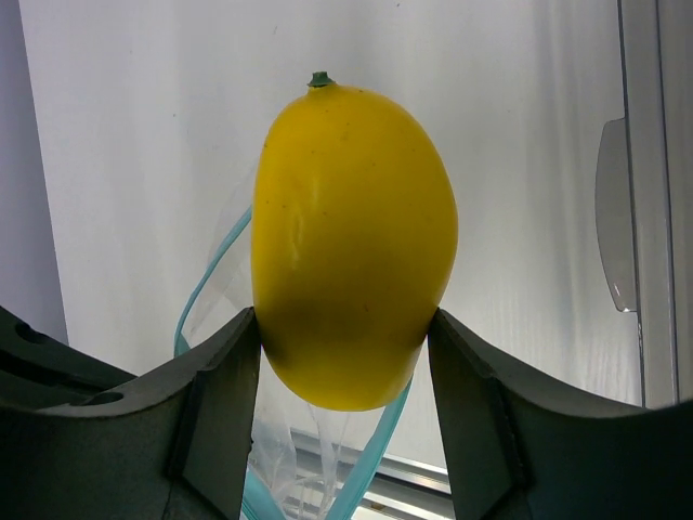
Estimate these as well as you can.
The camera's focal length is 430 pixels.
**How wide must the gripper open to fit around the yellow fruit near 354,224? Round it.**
6 centimetres

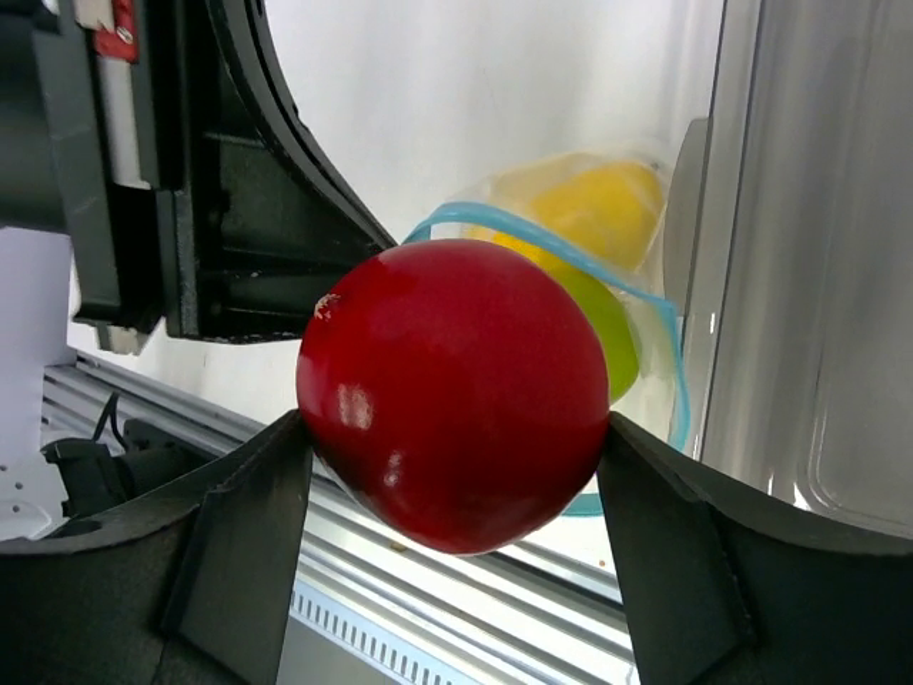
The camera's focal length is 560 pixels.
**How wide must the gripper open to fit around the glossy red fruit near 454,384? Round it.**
7 centimetres

